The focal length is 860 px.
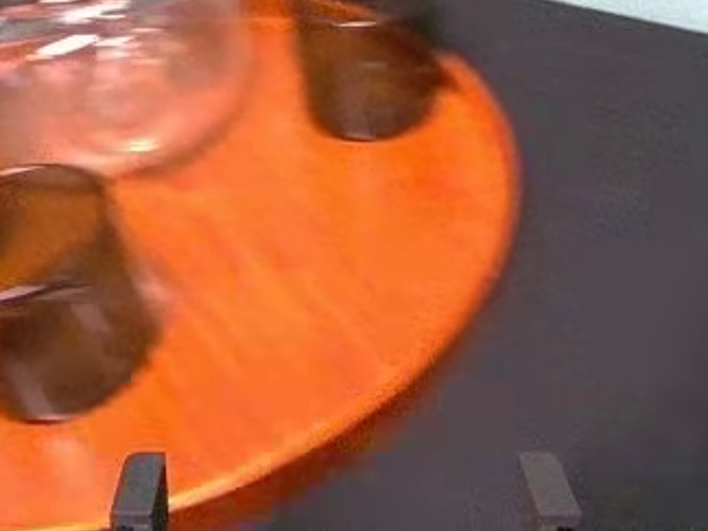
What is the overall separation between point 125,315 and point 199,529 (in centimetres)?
7.2

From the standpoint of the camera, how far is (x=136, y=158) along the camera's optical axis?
35.5cm

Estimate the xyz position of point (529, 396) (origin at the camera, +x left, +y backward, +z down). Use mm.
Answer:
(-54, -273, 41)

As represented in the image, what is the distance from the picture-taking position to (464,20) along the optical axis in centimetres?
45.3

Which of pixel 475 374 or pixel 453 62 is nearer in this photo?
pixel 475 374

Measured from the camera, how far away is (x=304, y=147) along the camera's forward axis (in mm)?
376

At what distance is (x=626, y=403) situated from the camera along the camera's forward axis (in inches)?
10.58

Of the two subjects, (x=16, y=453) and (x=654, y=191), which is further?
(x=654, y=191)

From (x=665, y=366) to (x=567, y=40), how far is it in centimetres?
20.9

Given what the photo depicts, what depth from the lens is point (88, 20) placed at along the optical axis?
0.326 m

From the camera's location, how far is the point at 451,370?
0.929 ft

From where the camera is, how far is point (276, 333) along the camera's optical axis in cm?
29.8

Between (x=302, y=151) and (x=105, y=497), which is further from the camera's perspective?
(x=302, y=151)

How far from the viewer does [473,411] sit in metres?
0.271

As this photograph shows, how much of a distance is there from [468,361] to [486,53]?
0.198 metres

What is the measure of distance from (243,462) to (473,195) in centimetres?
14.2

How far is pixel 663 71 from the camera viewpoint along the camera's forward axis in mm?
400

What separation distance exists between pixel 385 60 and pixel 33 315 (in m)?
0.177

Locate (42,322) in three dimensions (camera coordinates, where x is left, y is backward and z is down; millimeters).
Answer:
(90, -246, 16)

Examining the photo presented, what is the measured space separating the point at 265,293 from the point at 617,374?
4.83 inches

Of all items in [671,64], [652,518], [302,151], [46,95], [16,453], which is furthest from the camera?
[671,64]

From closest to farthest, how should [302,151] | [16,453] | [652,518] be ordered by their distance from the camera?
[652,518] < [16,453] < [302,151]

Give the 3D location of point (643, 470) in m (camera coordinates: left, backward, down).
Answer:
(-0.082, -0.251, 0.058)
